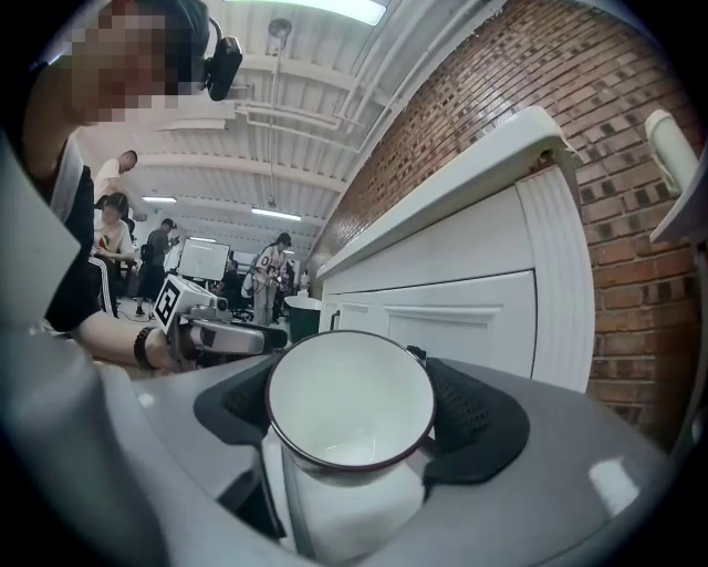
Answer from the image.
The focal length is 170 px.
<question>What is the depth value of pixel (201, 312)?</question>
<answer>19.1 cm</answer>
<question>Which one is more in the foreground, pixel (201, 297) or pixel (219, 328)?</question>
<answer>pixel (219, 328)</answer>
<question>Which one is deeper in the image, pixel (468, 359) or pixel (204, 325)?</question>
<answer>pixel (468, 359)</answer>
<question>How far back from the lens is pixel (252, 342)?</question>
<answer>15.6 cm</answer>
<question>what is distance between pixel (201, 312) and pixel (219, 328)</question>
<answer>8.0 cm</answer>
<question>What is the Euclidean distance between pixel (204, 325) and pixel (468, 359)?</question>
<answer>32.5 cm</answer>
